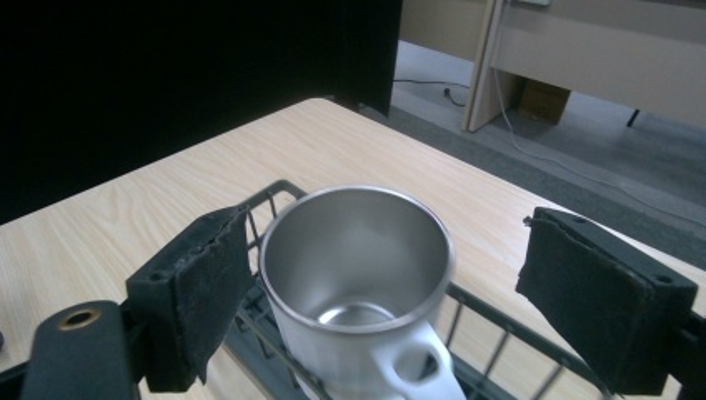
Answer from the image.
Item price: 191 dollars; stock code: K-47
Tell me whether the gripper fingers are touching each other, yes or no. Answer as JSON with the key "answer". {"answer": "no"}
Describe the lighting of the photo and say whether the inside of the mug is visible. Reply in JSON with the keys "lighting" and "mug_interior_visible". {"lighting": "indoor, fairly even on the table, with a very dark area at the upper left", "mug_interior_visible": true}
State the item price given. 191 dollars
Give the depth of the mug at pixel (358, 275) relative to the camera. Round it. 23cm.
i need the depth for the basket at pixel (508, 322)
Round it. 18cm.
The spot at pixel (277, 337): more than 40cm from the lens or not? No.
Depth to the spot at pixel (25, 220), please. Round it. 39cm.
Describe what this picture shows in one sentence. A metal mug with a white handle sits in a dark wire basket on a light wooden table, between two black gripper fingers.
